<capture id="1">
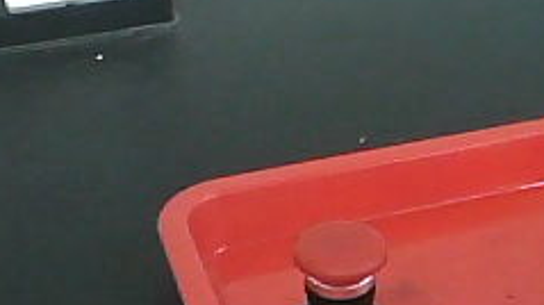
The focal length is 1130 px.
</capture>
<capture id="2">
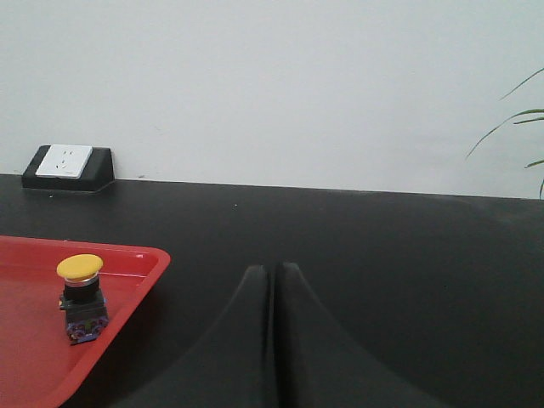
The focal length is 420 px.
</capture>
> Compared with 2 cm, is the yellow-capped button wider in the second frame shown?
Yes
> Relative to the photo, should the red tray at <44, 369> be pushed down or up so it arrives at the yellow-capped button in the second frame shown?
up
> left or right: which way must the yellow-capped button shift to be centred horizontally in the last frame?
right
